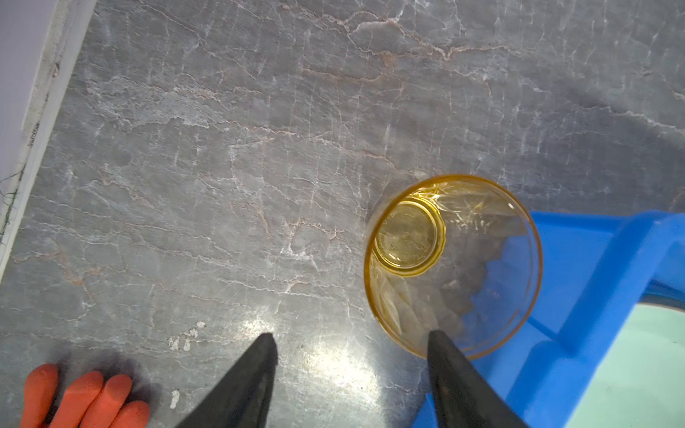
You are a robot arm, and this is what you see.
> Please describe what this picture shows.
The picture shows a transparent amber cup beside a blue plastic container on a grey marbled surface, with black gripper fingers and some orange-red finger-like tips at the lower edge.
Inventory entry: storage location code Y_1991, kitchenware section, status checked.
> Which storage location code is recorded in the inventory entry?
The recorded storage location code is Y_1991.
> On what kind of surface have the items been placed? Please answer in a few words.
A grey, marble-patterned surface
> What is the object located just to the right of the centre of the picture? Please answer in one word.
Cup
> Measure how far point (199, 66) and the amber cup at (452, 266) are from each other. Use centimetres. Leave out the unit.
25.2
